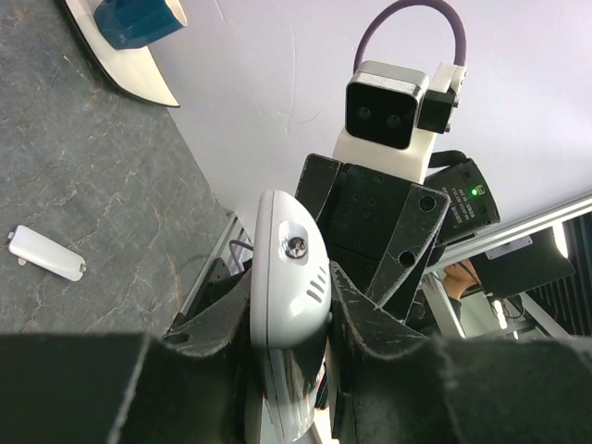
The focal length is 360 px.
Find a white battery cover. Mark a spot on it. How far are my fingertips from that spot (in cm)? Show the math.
Where the fingertips would meet: pixel (296, 270), depth ~ 14.9 cm
White battery cover: pixel (47, 253), depth ~ 29.5 cm
Forward = object depth - fingertip depth = 29.5 - 14.9 = 14.6 cm
Right of the fingertips ~ -20.6 cm
Down from the fingertips ~ 0.6 cm
Straight-line distance = sqrt(forward**2 + right**2 + down**2) = sqrt(14.6**2 + (-20.6)**2 + 0.6**2) = 25.3 cm
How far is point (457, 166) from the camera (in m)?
0.273
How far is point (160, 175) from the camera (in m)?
0.547
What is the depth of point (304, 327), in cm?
8.1
